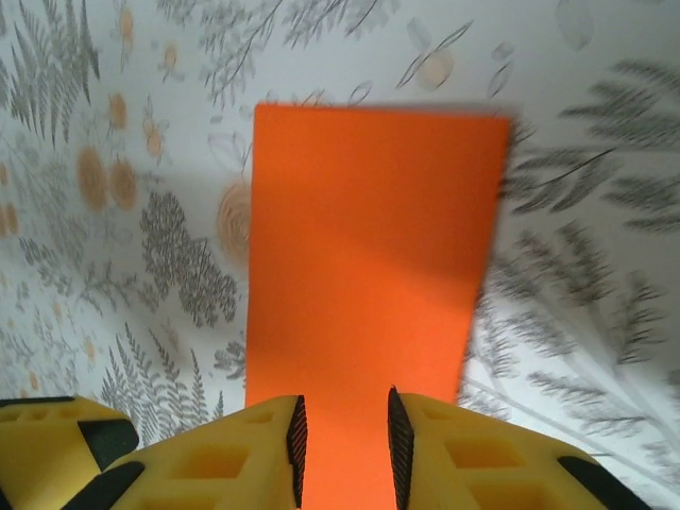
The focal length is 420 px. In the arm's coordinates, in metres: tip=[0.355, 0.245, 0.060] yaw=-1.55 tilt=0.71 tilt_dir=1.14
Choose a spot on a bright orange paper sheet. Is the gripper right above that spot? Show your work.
Bright orange paper sheet: at (374, 201)
Going straight down, the gripper lands at: (437, 349)
Gap right in the picture ≈ -0.022 m
Gap up in the picture ≈ 0.046 m
Picture right, in the arm's axes = (cos(yaw), sin(yaw)) = (cos(-1.55), sin(-1.55)) = (0.021, -1.000)
Picture up, in the arm's axes = (-sin(yaw), cos(yaw)) = (1.000, 0.021)
Move = gap right * picture right + gap up * picture up = -0.022 * (0.021, -1.000) + 0.046 * (1.000, 0.021) = (0.046, 0.023) m
Target = tip + move = (0.355, 0.245) + (0.046, 0.023) = (0.401, 0.268) m
Distance to move = sqrt(0.046^2 + 0.023^2) = 0.051 m
Lined up (within 0.02 m)? 0.051 >= 0.02, so no
